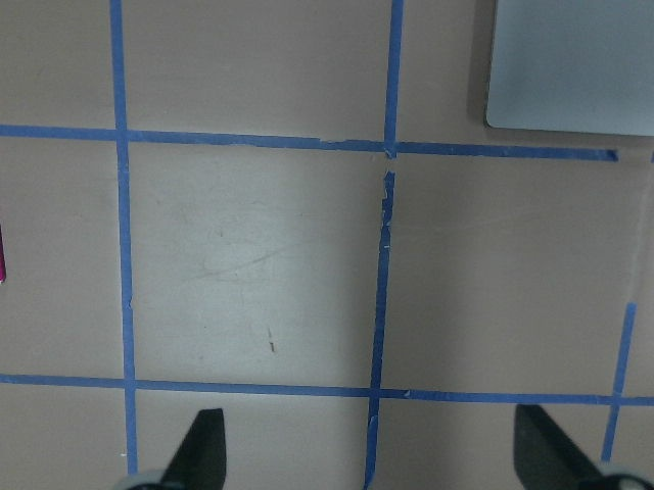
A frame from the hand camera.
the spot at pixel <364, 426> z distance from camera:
48.0cm
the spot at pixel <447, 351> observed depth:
46.4cm
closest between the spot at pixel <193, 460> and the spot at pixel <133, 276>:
the spot at pixel <193, 460>
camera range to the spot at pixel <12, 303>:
45.3cm
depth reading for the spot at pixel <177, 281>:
45.0cm
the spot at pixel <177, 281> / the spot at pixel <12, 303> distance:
16.1cm
